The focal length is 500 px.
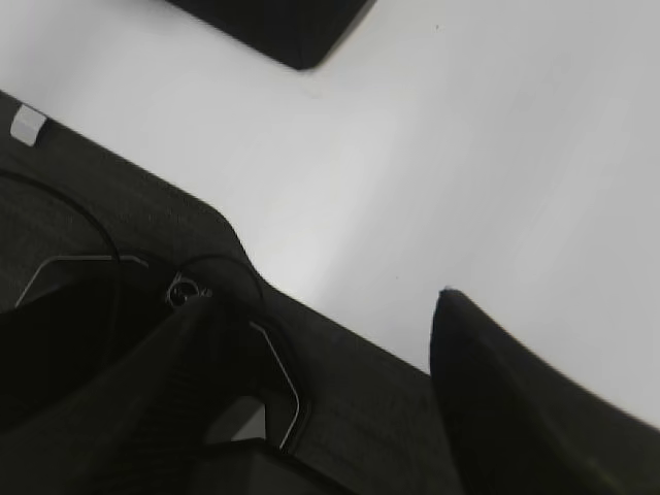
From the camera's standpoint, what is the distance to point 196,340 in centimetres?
10.0

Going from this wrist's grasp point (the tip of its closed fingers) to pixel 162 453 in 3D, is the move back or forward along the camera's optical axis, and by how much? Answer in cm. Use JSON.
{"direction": "back", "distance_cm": 3.8}

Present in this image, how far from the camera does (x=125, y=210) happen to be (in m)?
1.170

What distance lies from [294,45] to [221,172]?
0.086m

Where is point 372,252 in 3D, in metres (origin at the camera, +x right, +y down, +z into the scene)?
(0.024, 0.014, 0.297)

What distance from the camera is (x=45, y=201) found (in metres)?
1.196

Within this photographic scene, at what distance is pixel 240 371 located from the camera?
42.65 inches

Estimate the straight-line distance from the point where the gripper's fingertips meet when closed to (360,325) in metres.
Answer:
0.172

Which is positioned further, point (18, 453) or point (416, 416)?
point (416, 416)

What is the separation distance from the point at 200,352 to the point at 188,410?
0.038 feet

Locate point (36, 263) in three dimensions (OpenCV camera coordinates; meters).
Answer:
(-0.681, 0.080, 1.176)

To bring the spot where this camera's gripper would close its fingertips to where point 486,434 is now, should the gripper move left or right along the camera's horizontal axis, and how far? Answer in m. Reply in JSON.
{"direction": "right", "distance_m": 0.028}

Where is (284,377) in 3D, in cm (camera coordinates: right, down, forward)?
(-10.3, 31.8, 108.1)

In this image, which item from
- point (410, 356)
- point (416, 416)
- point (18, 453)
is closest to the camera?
point (18, 453)

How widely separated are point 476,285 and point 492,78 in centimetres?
12.6

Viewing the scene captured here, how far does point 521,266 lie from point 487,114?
93 mm

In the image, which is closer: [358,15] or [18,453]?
[18,453]

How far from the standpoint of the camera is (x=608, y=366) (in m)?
0.279

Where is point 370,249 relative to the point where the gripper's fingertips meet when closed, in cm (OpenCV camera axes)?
(2.4, -1.4, 17.6)

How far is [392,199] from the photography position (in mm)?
301

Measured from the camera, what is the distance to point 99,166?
1.186m

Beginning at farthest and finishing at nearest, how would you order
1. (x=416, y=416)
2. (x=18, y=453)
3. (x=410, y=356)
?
(x=416, y=416), (x=410, y=356), (x=18, y=453)

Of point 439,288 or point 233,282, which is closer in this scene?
point 439,288

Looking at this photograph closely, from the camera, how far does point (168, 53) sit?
32.3 centimetres

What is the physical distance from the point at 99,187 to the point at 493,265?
3.603 ft

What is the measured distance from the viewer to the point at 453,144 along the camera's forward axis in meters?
0.304

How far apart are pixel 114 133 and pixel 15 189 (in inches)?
42.49
